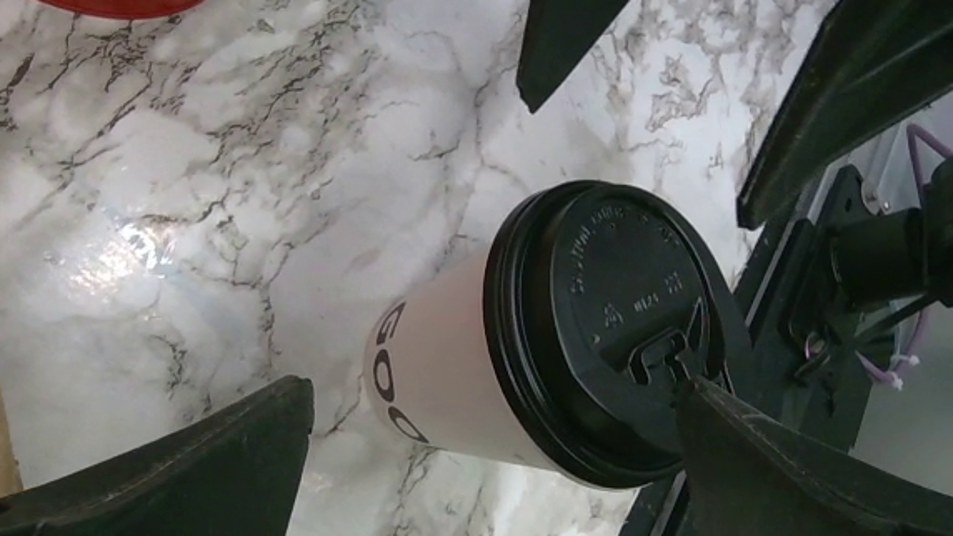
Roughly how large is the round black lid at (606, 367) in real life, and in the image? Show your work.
Real size ~ 8.3 cm
Opposite edges: (594, 183), (614, 485)
Size in pixels = sqrt((614 - 594)**2 + (485 - 183)**2) = 303 px
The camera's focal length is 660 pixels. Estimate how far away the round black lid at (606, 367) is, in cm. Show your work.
Distance = focal length * real size / size in pixels = 660 * 8.3 / 303 = 18.1 cm
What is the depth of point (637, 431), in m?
0.164
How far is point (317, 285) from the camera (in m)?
0.253
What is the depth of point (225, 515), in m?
0.106
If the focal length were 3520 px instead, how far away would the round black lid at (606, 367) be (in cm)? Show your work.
Distance = focal length * real size / size in pixels = 3520 * 8.3 / 303 = 96.4 cm
